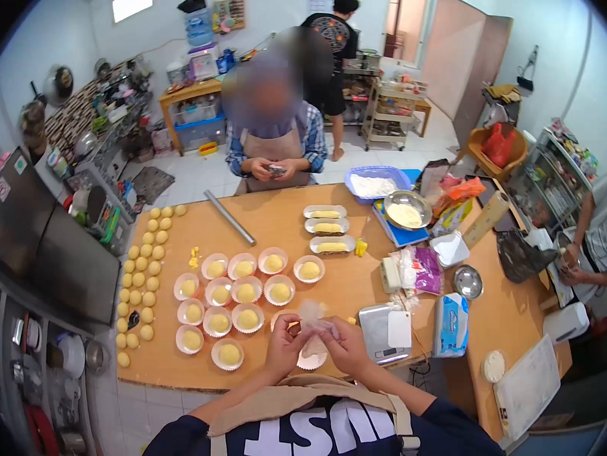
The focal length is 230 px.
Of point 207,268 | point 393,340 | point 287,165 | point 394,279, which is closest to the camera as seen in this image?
point 393,340

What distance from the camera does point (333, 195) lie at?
35.94 inches

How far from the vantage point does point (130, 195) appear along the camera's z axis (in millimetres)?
1751

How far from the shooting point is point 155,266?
720 millimetres

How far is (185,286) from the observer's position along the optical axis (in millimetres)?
677

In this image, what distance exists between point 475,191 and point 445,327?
0.469m

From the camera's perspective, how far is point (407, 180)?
859 mm

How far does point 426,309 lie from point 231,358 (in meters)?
0.612

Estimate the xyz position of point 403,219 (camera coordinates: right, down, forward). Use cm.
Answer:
(34.8, -3.1, 76.1)

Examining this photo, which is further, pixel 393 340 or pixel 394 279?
pixel 394 279

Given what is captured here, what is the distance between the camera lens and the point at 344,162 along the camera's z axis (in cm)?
207.8

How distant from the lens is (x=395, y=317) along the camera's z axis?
2.021ft

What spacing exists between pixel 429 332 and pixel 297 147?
0.843 meters

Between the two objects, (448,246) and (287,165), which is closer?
(448,246)

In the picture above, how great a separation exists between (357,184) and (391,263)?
16.42 inches

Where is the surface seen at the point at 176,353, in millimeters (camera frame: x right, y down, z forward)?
(-389, 375, 556)

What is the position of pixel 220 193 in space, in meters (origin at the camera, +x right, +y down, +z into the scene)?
(-0.772, -0.325, 2.071)

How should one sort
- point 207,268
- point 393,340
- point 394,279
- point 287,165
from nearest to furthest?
point 393,340 < point 394,279 < point 207,268 < point 287,165

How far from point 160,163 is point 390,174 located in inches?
94.22

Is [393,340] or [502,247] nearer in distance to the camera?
[393,340]

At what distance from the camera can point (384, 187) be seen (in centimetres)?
88.0

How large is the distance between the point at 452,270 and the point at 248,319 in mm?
697

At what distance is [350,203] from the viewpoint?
0.896 metres
